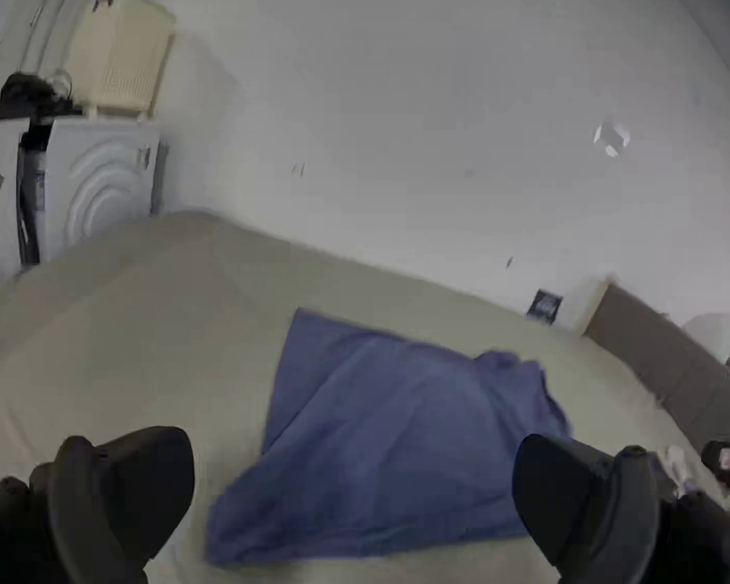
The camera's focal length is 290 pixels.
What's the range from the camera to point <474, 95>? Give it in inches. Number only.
37.4

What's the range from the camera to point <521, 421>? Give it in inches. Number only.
18.7

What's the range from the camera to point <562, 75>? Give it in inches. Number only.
34.5

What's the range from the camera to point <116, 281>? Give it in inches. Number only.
18.7

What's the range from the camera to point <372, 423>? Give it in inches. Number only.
15.7

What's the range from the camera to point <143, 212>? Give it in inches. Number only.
37.2

